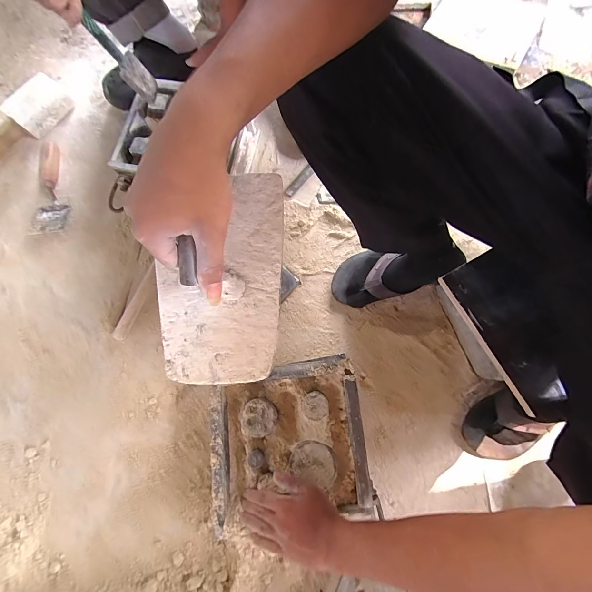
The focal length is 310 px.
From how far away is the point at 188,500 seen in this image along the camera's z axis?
603 mm

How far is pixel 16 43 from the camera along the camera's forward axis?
838 millimetres

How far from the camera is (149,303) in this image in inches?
27.04

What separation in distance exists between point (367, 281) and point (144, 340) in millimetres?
481

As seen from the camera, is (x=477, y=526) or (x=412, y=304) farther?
(x=412, y=304)

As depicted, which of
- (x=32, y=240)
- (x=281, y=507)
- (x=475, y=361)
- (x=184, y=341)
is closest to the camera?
(x=184, y=341)

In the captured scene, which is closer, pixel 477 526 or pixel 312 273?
pixel 477 526

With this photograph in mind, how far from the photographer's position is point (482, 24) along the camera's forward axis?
2.431 ft

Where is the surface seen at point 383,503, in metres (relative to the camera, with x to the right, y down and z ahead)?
(0.161, 0.376, 0.578)

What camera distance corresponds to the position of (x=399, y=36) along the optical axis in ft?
0.968

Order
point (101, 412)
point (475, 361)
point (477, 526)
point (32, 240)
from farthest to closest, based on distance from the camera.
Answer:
point (32, 240), point (101, 412), point (475, 361), point (477, 526)

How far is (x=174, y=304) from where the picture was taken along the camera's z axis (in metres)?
0.356

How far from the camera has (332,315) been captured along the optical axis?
0.663 m

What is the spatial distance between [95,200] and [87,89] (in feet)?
0.981

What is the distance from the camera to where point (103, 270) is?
71.4 cm

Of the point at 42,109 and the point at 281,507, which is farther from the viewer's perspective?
the point at 42,109

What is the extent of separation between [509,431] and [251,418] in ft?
1.502

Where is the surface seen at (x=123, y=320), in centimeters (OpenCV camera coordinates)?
(-35.6, 5.1, 66.9)

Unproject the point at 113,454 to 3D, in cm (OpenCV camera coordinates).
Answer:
(-35.0, 30.5, 63.1)

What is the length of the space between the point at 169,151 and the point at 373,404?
0.568m

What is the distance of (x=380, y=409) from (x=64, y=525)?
632 millimetres

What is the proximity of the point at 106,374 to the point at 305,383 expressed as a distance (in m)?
0.423

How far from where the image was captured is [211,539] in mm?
591
